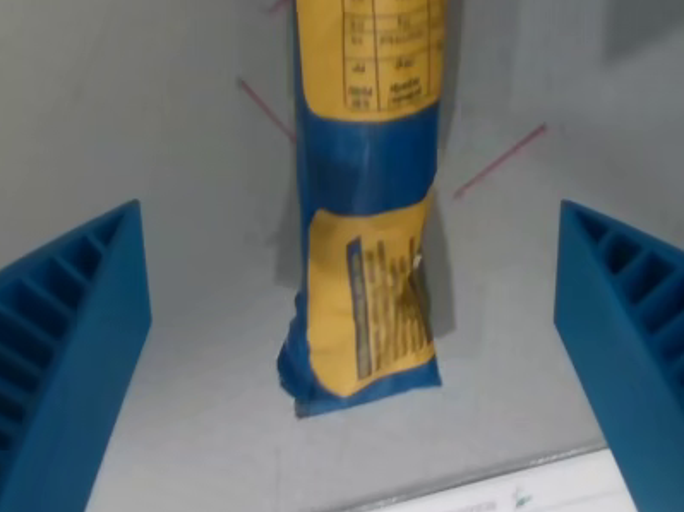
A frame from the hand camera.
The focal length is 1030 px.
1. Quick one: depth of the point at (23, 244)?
0.263 metres
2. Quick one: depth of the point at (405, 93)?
0.214 metres
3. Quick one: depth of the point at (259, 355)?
0.278 metres
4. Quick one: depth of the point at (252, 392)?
0.283 metres
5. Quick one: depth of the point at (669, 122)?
0.251 metres
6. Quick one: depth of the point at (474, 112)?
0.250 metres
